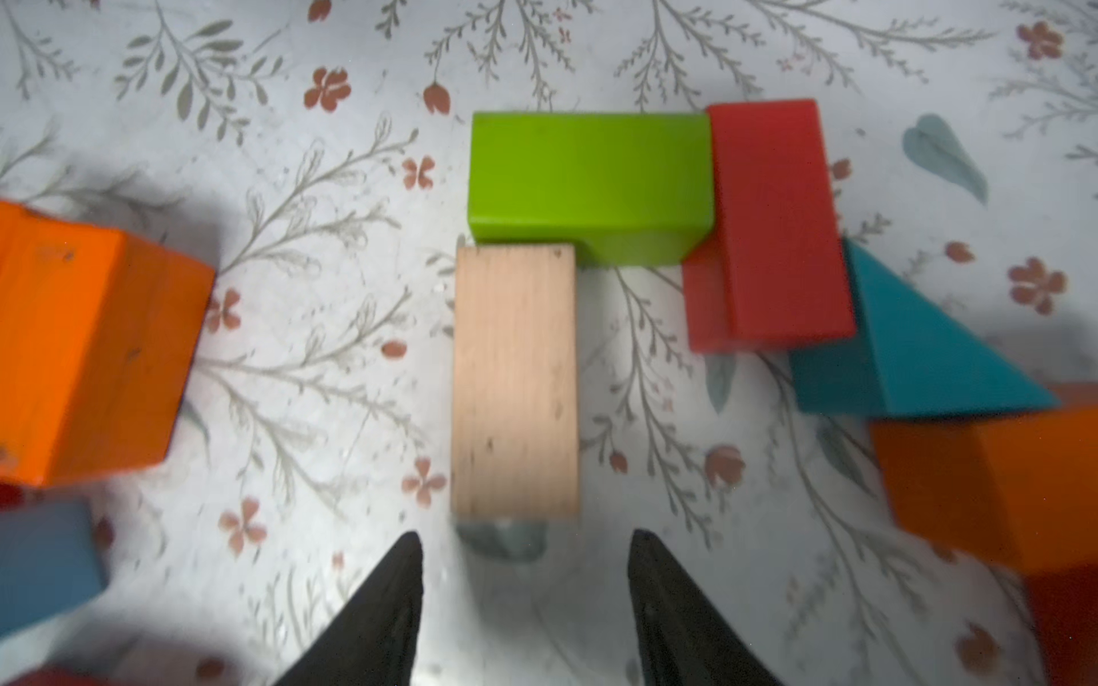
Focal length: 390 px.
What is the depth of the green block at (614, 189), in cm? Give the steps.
Real size ≈ 6.0 cm
Edges: (469, 188), (714, 190)
Apparent size = sqrt((714 - 469)^2 + (190 - 188)^2) = 245 px
Distance = focal length * real size / apparent size = 390 * 6.0 / 245 = 9.6 cm
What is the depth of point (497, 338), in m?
0.090
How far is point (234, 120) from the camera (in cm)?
13.2
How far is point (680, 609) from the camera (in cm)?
6.9
